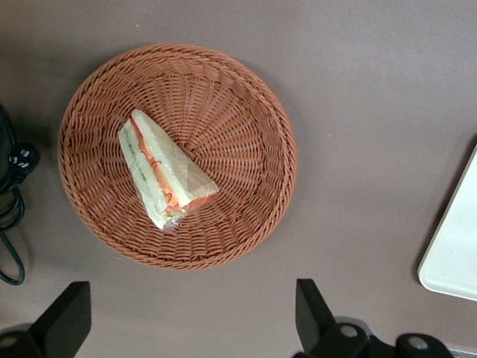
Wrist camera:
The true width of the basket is 29.0 cm.
